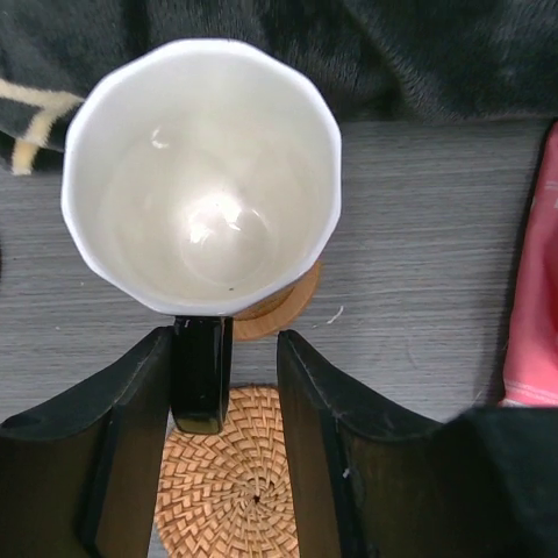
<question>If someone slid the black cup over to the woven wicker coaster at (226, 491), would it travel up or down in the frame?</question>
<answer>Down</answer>
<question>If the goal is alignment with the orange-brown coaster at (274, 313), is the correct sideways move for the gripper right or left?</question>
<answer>Right</answer>
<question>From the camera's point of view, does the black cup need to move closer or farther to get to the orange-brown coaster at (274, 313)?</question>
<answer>Farther</answer>
